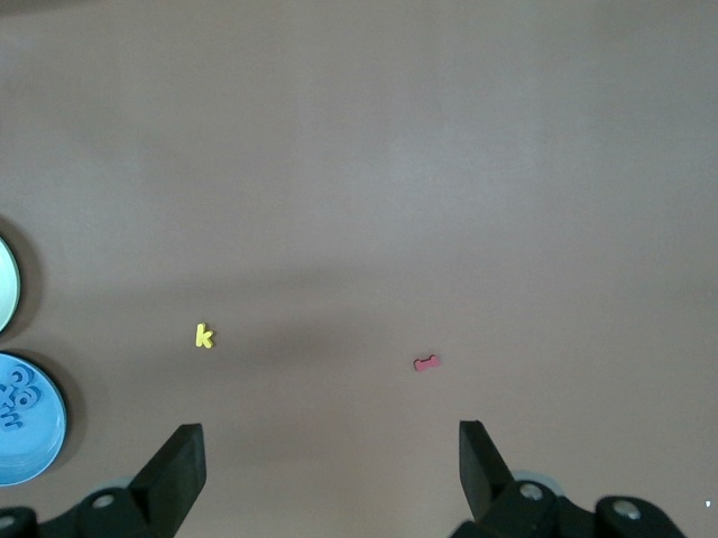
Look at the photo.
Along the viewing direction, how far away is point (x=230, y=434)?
63.7 centimeters.

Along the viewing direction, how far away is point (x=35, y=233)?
60.5 centimeters.

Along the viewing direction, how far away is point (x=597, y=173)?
58.7 centimeters.

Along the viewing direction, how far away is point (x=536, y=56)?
56.9 centimeters.

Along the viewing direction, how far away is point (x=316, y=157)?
58.8 centimeters.

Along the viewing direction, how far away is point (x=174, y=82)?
57.8 centimeters.

